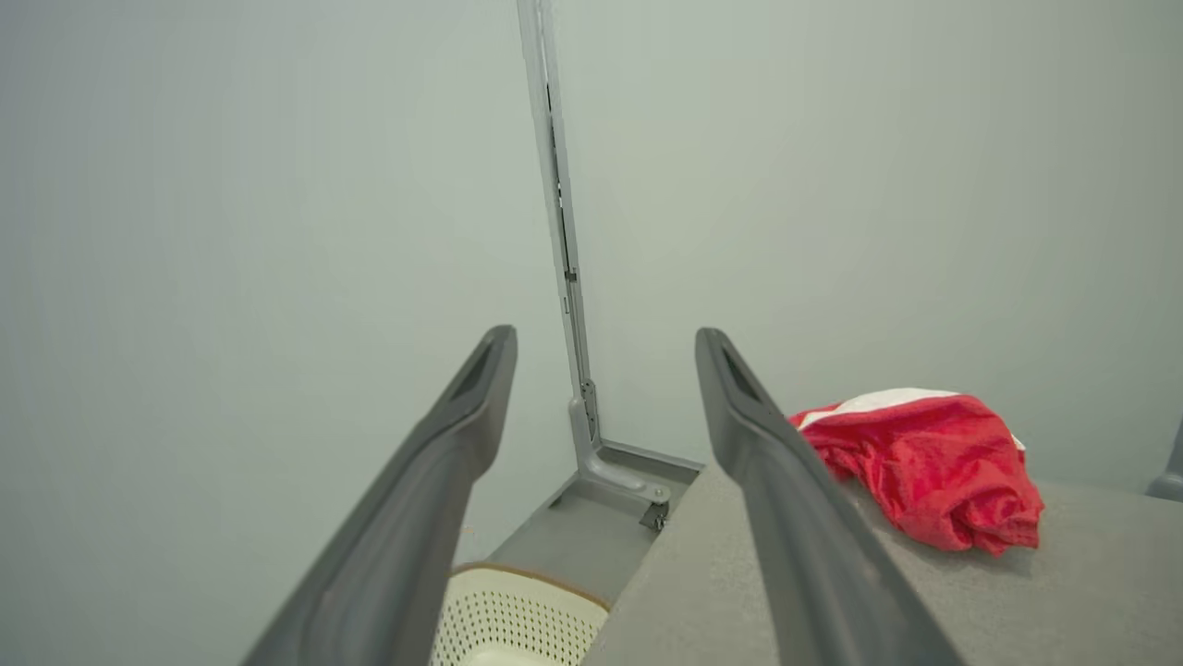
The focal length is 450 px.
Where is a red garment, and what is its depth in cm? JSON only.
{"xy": [930, 450], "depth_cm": 37.5}
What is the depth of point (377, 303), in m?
0.596
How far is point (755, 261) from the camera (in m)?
0.781
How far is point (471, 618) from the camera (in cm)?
66.5
